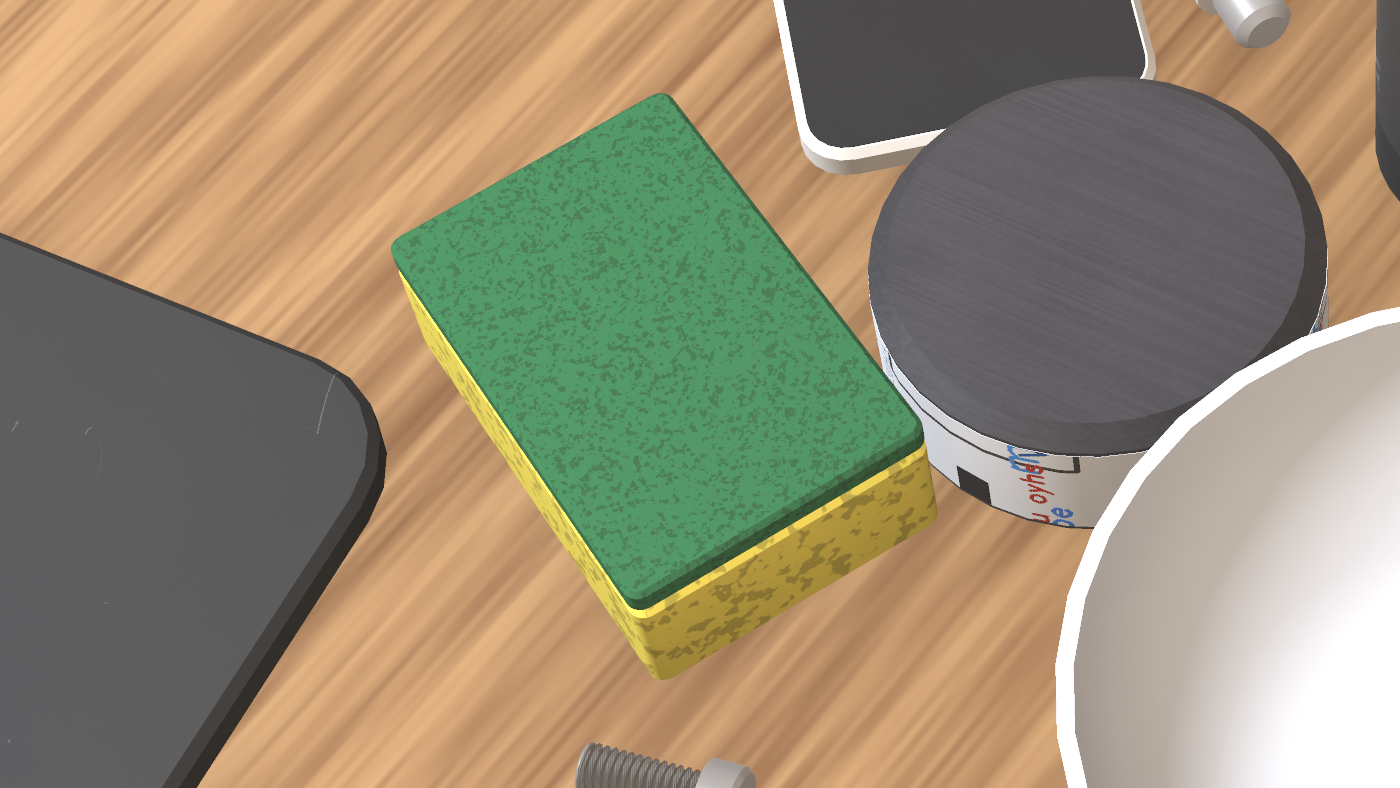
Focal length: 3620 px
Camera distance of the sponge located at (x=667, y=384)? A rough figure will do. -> About 668 mm from the camera.
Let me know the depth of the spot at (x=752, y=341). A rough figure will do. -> 670 mm, roughly.
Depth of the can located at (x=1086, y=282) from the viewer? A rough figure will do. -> Close to 665 mm.
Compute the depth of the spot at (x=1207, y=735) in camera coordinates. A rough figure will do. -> 635 mm from the camera.
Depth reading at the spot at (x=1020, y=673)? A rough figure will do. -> Maybe 663 mm.
